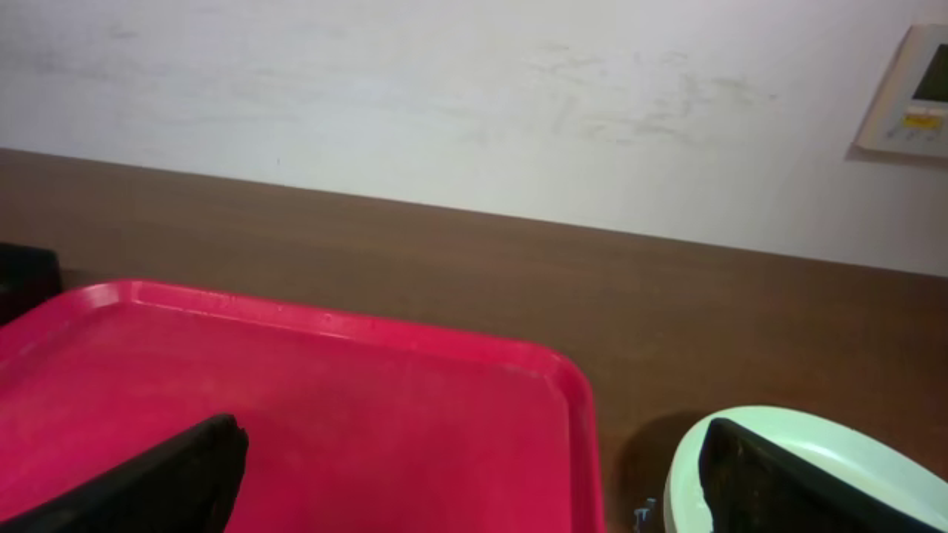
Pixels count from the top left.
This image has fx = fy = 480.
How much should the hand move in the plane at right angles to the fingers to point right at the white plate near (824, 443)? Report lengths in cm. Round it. 21 cm right, 15 cm down
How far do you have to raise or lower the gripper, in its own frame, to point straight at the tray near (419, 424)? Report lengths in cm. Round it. 15 cm down
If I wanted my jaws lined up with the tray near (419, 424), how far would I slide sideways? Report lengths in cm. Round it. 3 cm left
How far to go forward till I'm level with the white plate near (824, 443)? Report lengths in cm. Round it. about 15 cm
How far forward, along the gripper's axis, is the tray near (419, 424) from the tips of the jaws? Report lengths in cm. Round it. about 17 cm
